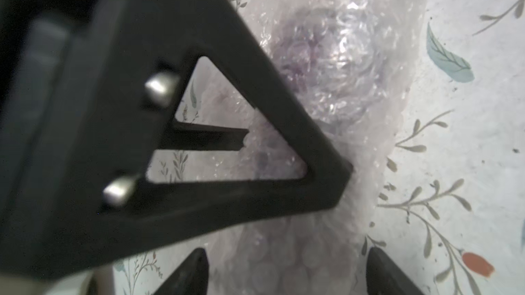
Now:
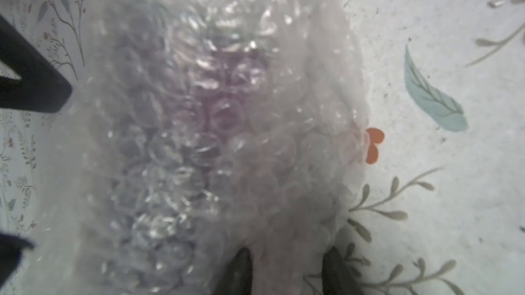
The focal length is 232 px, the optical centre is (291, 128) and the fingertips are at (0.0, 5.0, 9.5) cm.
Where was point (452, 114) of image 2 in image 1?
[462, 69]
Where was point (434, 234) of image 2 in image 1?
[447, 160]
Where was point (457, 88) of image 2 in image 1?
[466, 51]
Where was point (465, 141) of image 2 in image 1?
[471, 89]
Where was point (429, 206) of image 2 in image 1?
[443, 139]
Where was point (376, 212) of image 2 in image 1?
[401, 147]
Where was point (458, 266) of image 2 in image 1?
[465, 183]
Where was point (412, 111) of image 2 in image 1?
[431, 70]
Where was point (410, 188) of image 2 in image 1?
[429, 127]
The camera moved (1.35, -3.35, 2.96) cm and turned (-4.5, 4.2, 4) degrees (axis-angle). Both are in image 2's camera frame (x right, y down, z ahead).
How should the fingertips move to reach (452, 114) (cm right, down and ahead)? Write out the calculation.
Match in image 1: (462, 69)
Lens distortion: small
With the camera's turn undone = (462, 69) rotated by (4.5, -4.2, -4) degrees = (436, 42)
Parallax in y = 42 - 114 = -72 px
Pixels from centre = 42 - 128 = -86 px
Depth = (focal length * move down - pixels from centre * move ahead) / parallax = (232 * (-3.35) - (-86) * 2.96) / (-72) = (-777.2 - (-254.56)) / (-72) = -522.64 / (-72) = 7.3 cm
Right of the camera = (x - centre x) * depth / focal length = (452 - 291) * 7.3 / 232 = 5.1 cm
Down from the camera = (y - centre y) * depth / focal length = (114 - 128) * 7.3 / 232 = -0.4 cm
From the fingertips = (right, down, depth) - fingertips = (5.1, -0.4, 7.3) - (0.0, 5.0, 9.5) = (5.1, -5.4, -2.2) cm
Between the fingers? no
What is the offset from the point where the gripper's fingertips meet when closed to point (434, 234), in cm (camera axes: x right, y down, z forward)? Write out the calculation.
Match in image 1: (447, 160)
Lens distortion: small
With the camera's turn undone = (447, 160) rotated by (4.5, -4.2, -4) degrees = (424, 131)
Parallax in y = 131 - 234 = -103 px
Pixels from centre = 131 - 128 = 3 px
Depth = (focal length * move down - pixels from centre * move ahead) / parallax = (232 * (-3.35) - 3 * 2.96) / (-103) = (-777.2 - 8.88) / (-103) = -786.08 / (-103) = 7.6 cm
Right of the camera ≈ 4.8 cm
Down from the camera ≈ 3.3 cm
From the fingertips = (right, down, depth) - fingertips = (4.8, 3.3, 7.6) - (0.0, 5.0, 9.5) = (4.8, -1.7, -1.9) cm
Between the fingers? no
